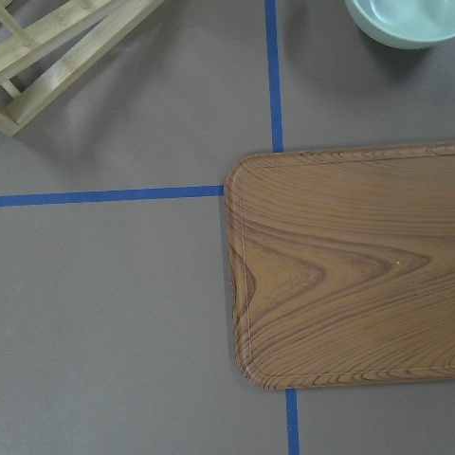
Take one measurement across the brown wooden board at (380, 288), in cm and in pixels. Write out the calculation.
Real span ≈ 21.7 cm
Edges: (371, 148), (386, 382)
Apparent span = sqrt((386 - 371)^2 + (382 - 148)^2) = 234 px
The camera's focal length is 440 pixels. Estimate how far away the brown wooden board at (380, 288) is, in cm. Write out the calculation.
Depth = focal length * real span / apparent span = 440 * 21.7 / 234 = 40.8 cm
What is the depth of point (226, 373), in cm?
41.7
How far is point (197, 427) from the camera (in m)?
0.415
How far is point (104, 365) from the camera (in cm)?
42.0
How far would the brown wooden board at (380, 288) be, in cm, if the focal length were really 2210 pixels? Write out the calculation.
Depth = focal length * real span / apparent span = 2210 * 21.7 / 234 = 204.9 cm
